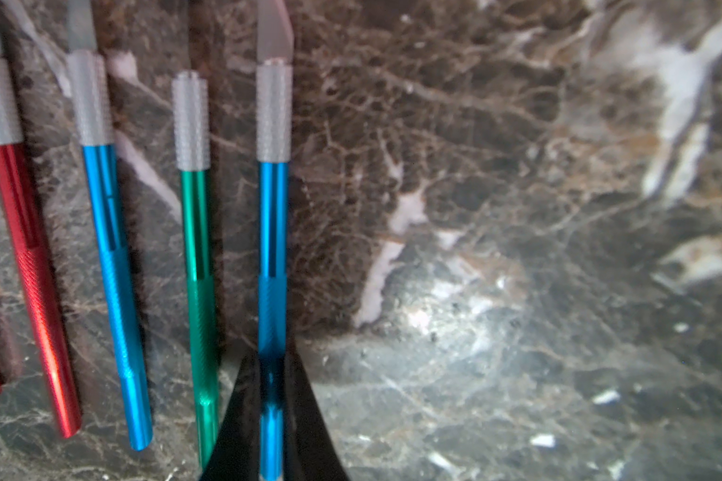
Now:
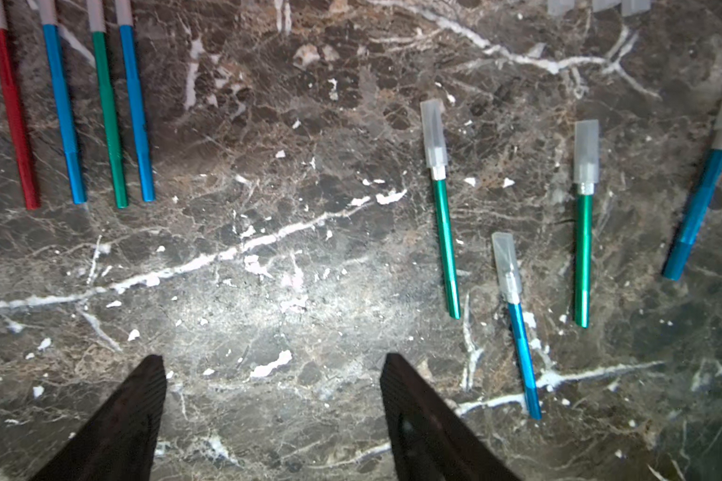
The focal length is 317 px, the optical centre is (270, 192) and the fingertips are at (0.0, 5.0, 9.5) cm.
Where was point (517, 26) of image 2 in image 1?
out of view
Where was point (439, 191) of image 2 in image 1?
out of view
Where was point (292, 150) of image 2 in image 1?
[574, 440]
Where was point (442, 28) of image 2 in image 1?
out of view
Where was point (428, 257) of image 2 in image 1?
out of view
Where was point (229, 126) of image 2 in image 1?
[441, 373]
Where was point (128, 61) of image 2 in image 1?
[269, 238]
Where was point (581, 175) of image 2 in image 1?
out of view
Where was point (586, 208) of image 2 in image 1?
out of view
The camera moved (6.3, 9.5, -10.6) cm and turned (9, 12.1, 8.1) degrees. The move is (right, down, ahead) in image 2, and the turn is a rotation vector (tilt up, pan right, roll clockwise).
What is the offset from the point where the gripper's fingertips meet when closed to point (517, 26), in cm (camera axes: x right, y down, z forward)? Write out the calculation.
Match in image 1: out of view, so can't triangulate
Estimated depth ≈ 20.8 cm
Right of the camera ≈ 16.3 cm
Down from the camera ≈ -10.2 cm
Offset = (right, down, depth) - fingertips = (16.3, -10.2, 20.8) - (0.0, 5.0, 9.5) = (16.3, -15.2, 11.3) cm
Is that point where the fingertips would close? no
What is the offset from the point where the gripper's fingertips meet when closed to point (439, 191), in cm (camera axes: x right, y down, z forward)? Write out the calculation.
Match in image 1: out of view, so can't triangulate
Estimated depth ≈ 20.8 cm
Right of the camera = (x - centre x) · depth / focal length = (439 - 270) · 20.8 / 317 = 11.1 cm
Down from the camera = (y - centre y) · depth / focal length = (191 - 192) · 20.8 / 317 = -0.1 cm
Offset = (right, down, depth) - fingertips = (11.1, -0.1, 20.8) - (0.0, 5.0, 9.5) = (11.1, -5.1, 11.3) cm
Is that point where the fingertips would close? no
